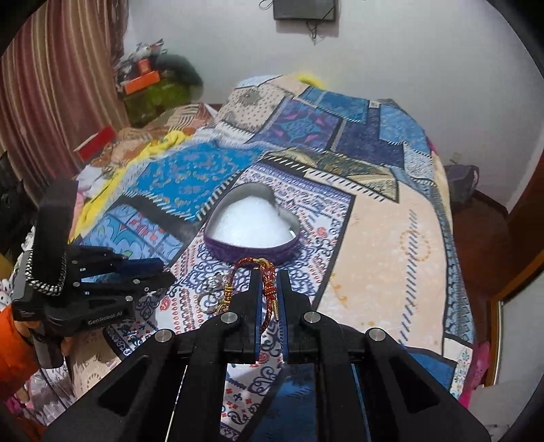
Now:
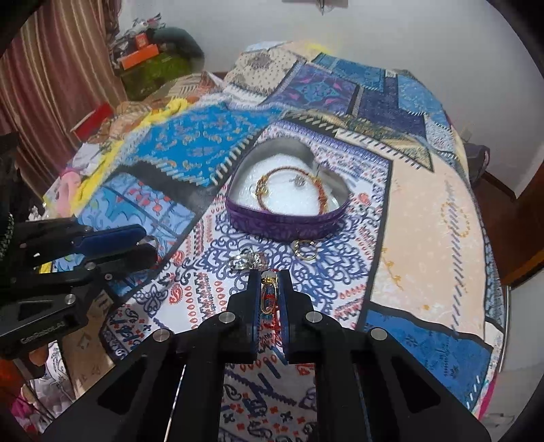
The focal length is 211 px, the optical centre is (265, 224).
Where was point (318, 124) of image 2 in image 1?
[291, 164]
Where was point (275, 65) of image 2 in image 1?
[263, 102]
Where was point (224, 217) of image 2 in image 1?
[204, 247]
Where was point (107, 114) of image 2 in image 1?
[110, 138]
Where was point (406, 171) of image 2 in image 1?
[368, 204]
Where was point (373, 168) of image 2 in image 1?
[334, 204]
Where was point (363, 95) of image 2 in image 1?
[345, 128]
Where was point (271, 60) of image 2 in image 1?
[260, 96]
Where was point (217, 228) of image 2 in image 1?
[198, 256]
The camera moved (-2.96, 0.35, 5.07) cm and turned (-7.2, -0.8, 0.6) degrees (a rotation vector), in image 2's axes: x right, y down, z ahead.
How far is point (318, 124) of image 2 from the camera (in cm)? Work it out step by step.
Match in image 1: (291, 164)
Lens distortion: too large to triangulate
Depth by eye ≈ 26.7 cm
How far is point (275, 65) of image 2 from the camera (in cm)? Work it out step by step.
Match in image 1: (263, 102)
Lens distortion: too large to triangulate
Depth by eye ≈ 49.0 cm
